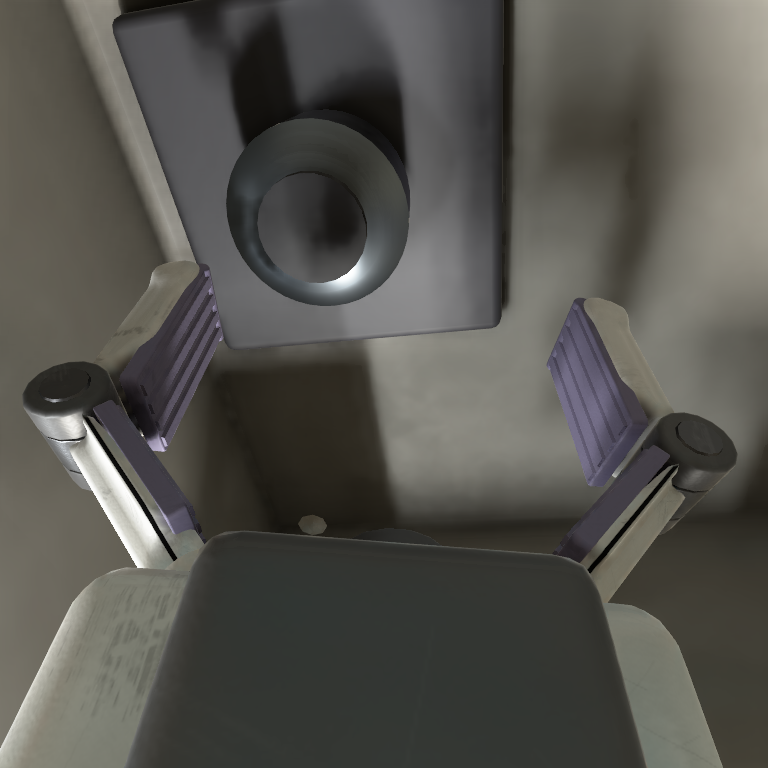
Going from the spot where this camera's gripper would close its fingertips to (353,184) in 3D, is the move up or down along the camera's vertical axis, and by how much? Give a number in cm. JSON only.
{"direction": "up", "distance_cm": 4.1}

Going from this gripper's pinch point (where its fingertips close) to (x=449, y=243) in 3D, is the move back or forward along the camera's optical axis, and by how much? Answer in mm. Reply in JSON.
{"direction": "forward", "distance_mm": 57}

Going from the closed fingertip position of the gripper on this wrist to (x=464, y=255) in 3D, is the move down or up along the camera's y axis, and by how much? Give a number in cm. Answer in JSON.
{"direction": "up", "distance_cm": 3.3}

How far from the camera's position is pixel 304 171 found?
5.56 inches

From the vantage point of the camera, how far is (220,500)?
24.8 cm

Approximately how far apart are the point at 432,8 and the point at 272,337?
13.7 cm

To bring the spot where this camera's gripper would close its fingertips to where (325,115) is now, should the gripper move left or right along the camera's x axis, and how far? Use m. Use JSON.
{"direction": "left", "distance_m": 0.020}

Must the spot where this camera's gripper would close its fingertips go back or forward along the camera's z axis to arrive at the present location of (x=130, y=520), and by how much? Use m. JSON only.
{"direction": "back", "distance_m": 0.055}

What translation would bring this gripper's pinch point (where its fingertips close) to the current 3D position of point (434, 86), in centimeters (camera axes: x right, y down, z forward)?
(1.5, -8.1, 2.7)

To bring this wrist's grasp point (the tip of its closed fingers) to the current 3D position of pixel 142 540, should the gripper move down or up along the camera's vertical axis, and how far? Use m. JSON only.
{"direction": "down", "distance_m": 0.045}

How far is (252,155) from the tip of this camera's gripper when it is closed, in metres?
0.07

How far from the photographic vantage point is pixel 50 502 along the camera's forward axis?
143mm

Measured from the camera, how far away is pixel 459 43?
6.09 inches

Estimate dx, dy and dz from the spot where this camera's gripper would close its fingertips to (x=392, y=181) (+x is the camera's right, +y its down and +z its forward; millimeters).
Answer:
(1, -43, 12)

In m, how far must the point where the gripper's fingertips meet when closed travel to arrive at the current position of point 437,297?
0.07

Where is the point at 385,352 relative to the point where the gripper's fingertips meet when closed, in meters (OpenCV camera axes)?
(-0.001, 0.004, 0.103)

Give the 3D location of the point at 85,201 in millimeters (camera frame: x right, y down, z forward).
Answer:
(-104, -64, 167)

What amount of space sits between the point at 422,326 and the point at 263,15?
0.406 ft

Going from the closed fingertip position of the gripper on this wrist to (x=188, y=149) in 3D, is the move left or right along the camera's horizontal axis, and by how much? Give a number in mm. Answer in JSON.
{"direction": "left", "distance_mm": 74}

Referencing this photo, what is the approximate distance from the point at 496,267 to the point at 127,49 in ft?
0.50
